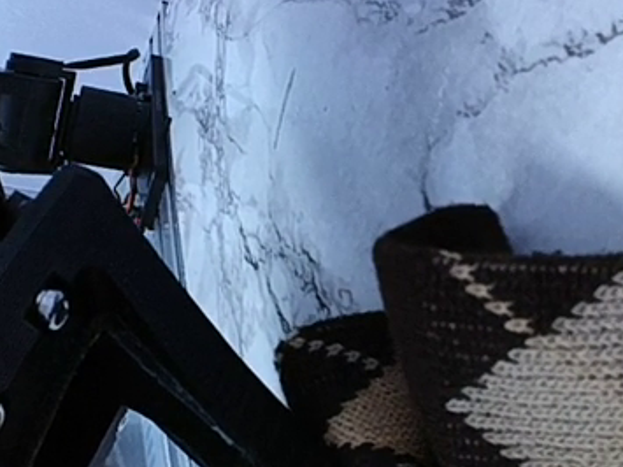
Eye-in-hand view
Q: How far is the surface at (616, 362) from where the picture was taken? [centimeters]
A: 6.6 cm
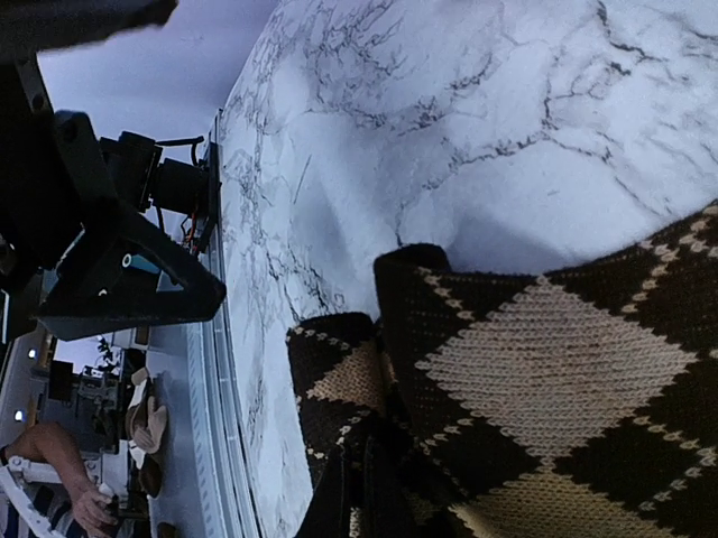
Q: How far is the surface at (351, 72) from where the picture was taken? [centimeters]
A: 19.1 cm
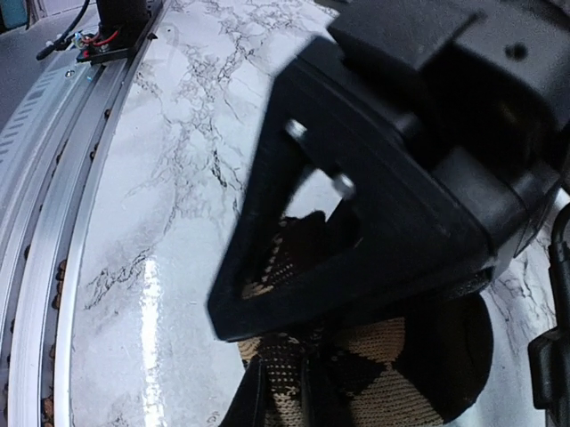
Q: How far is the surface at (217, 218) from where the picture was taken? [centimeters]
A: 15.1 cm
